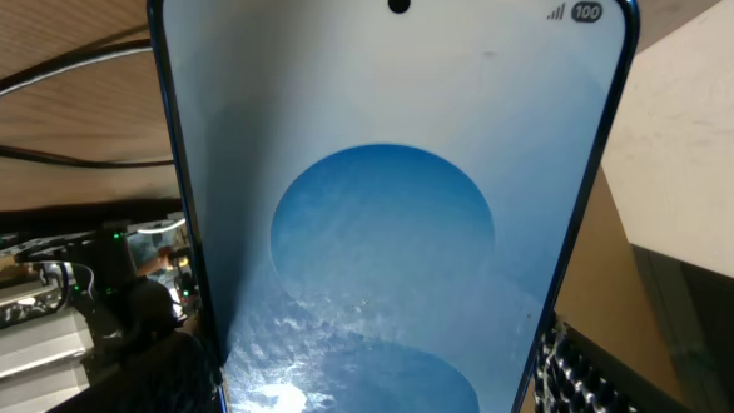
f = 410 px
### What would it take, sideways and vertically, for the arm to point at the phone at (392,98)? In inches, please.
Right by 0.1 in; up by 2.2 in

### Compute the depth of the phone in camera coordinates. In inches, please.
2.7 in

